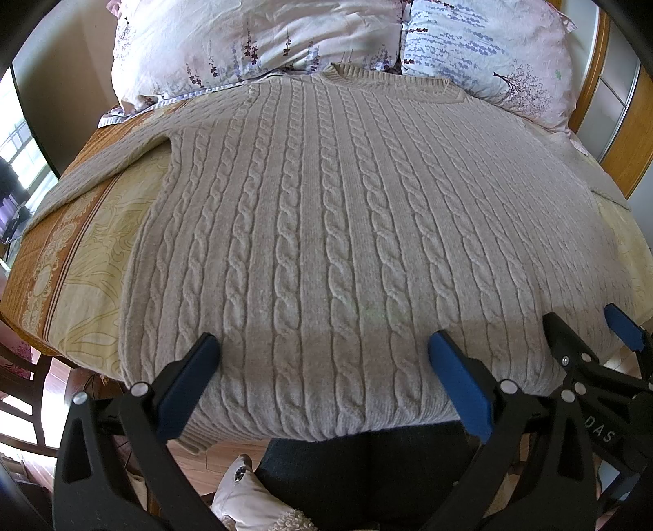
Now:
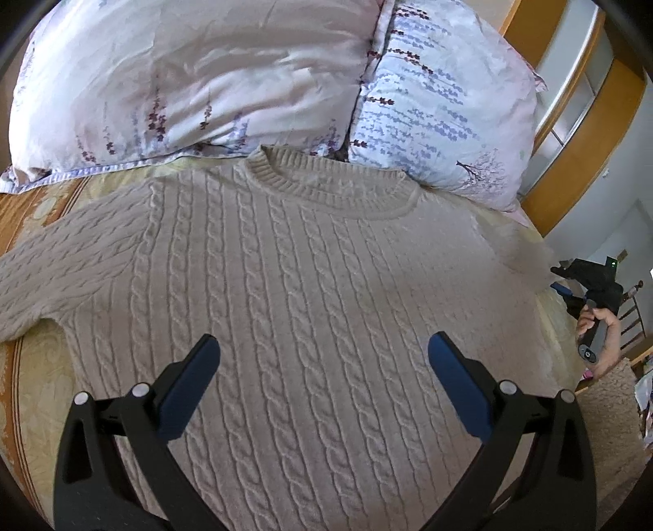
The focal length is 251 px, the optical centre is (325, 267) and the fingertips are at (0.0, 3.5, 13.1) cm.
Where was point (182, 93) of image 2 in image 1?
[267, 33]
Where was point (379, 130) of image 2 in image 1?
[420, 49]
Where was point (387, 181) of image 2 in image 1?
[435, 87]
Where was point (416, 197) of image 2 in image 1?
[462, 97]
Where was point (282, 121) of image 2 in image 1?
[343, 45]
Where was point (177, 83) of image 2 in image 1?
[262, 26]
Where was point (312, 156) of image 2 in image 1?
[372, 71]
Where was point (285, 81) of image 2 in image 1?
[341, 20]
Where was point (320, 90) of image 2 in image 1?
[368, 25]
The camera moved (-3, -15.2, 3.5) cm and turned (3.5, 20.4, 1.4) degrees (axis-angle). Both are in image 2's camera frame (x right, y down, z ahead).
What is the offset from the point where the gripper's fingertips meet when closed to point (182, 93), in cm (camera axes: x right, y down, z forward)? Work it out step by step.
Match in image 1: (267, 33)
Lens distortion: too large to triangulate
Estimated depth ≈ 17.9 cm
Right of the camera ≈ -14.6 cm
Down from the camera ≈ -17.7 cm
From the fingertips = (right, down, depth) - fingertips = (-14.6, -17.7, 17.9) - (0.0, 3.5, 13.1) = (-14.6, -21.2, 4.8) cm
Is that point where the fingertips would close? no
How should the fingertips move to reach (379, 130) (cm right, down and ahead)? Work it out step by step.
Match in image 1: (420, 49)
Lens distortion: too large to triangulate
Estimated depth ≈ 27.8 cm
Right of the camera ≈ 6.9 cm
Down from the camera ≈ -17.3 cm
From the fingertips = (right, down, depth) - fingertips = (6.9, -17.3, 27.8) - (0.0, 3.5, 13.1) = (6.9, -20.8, 14.7) cm
Is that point where the fingertips would close? no
